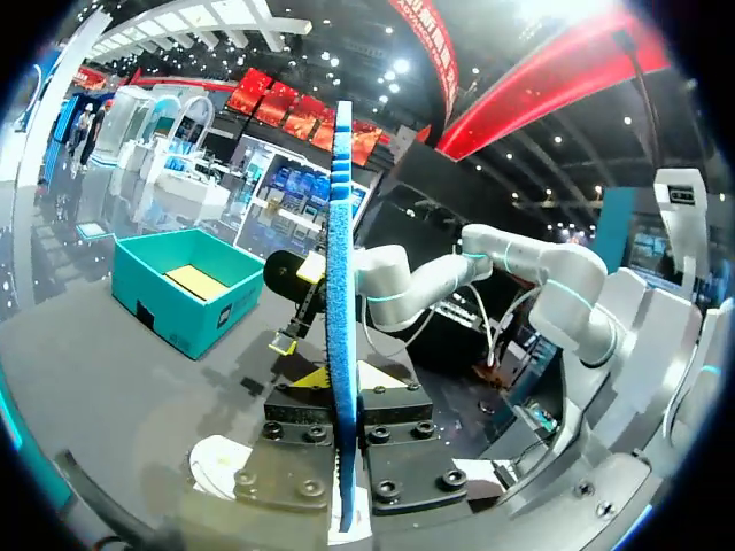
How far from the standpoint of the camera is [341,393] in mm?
72

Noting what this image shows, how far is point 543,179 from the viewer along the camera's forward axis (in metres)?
4.283

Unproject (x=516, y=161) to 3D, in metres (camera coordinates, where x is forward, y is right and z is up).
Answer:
(4.456, 3.741, 2.712)

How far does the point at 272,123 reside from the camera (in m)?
4.974

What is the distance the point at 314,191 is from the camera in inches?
214.53

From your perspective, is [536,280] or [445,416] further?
[445,416]

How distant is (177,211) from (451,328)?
5191 millimetres

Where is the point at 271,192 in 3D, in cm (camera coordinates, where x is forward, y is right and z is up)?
(526.6, -208.1, 195.3)

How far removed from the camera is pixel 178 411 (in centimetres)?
26.4

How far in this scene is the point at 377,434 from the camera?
0.063 meters

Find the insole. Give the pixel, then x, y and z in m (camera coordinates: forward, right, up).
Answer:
[339, 264], at (0.072, -0.006, 0.003)

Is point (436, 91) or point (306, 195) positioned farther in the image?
point (306, 195)

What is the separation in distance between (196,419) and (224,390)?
96mm

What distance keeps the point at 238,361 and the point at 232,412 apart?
0.149 m

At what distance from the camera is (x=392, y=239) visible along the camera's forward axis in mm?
2552

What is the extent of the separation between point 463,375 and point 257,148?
20.583ft

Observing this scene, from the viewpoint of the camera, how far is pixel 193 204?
3.918 metres

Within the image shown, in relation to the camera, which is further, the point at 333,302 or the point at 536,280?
the point at 536,280
